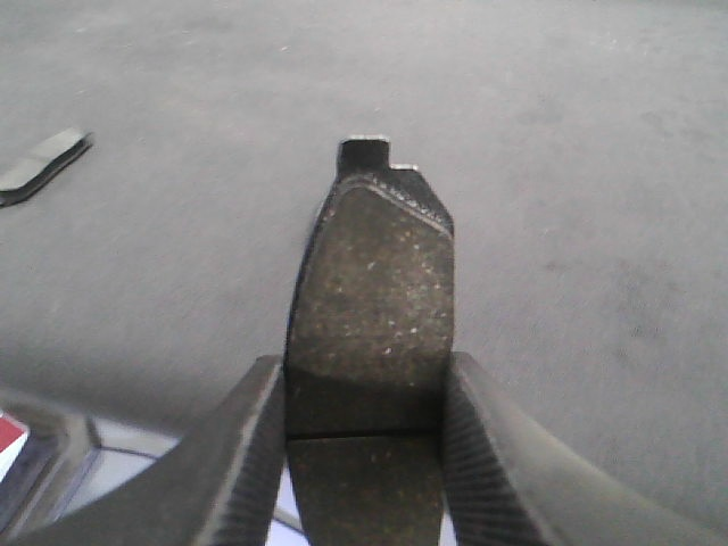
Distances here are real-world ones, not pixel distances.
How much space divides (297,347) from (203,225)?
15.17 inches

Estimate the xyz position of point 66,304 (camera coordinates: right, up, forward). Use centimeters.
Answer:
(-22.3, -3.8, 42.5)

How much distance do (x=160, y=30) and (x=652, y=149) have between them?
2.018 ft

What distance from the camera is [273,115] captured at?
597 millimetres

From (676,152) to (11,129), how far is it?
66.3cm

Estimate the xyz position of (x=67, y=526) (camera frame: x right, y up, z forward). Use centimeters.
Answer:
(-3.4, -3.1, 6.5)

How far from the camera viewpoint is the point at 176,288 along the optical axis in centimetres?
43.1

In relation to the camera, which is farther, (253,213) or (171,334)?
(253,213)

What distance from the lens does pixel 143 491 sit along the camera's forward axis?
0.07m

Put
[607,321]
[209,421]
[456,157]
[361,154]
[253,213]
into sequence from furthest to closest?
[456,157] > [253,213] > [607,321] > [361,154] > [209,421]

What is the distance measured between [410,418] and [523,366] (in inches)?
10.93

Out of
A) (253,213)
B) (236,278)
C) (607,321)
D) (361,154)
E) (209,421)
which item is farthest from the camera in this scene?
(253,213)

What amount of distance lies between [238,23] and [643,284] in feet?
2.00

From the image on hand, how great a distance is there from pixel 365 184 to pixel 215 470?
0.06 meters

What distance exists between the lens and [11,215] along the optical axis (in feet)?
1.62

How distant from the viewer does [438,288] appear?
11.6 cm

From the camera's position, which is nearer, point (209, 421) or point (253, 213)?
point (209, 421)

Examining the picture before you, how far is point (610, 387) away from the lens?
0.36 m

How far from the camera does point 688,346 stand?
382mm

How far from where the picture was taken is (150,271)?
0.44 m

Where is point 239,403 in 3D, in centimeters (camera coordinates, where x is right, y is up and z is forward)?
(-2.2, -2.6, 9.9)

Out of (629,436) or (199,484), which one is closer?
(199,484)

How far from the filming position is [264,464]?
97 mm
